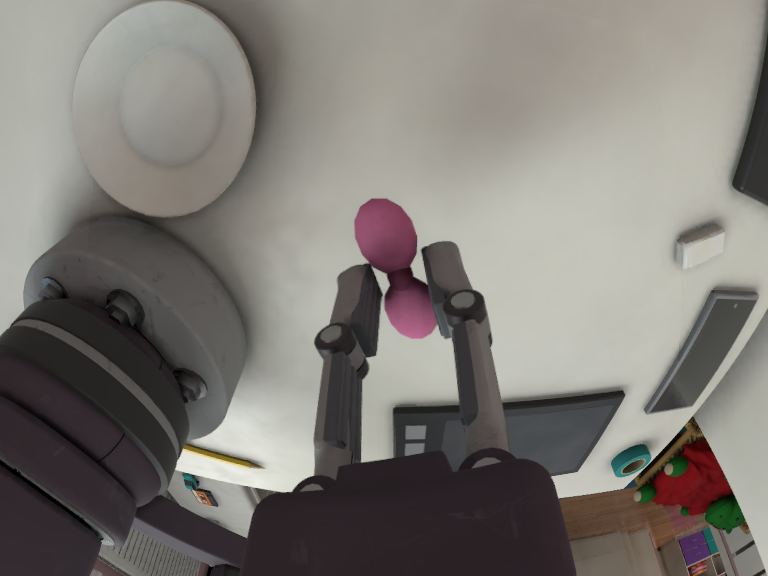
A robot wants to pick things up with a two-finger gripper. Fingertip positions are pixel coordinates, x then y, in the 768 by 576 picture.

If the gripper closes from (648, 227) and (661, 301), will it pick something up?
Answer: No

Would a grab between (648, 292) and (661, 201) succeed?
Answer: No

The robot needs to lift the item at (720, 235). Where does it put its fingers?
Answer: [[695, 267], [697, 215]]

